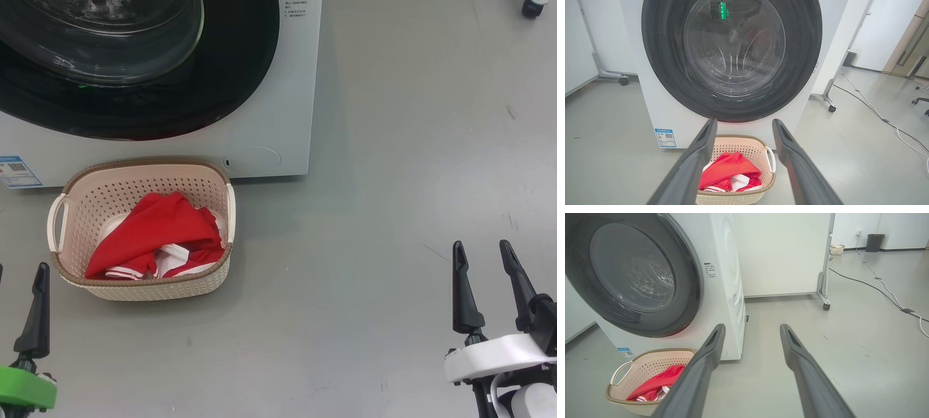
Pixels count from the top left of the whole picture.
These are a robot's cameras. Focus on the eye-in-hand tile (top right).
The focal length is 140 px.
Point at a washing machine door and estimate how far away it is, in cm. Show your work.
Location: (658, 57)
Edges: (648, 61), (816, 61)
Span in pixels = 816 - 648 = 168 px
Actual span ≈ 46.7 cm
Depth = focal length × actual span / span in pixels = 140 × 46.7 / 168 = 38.9 cm
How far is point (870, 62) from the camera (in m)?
2.500
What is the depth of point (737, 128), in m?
0.543
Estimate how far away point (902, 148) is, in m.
0.819
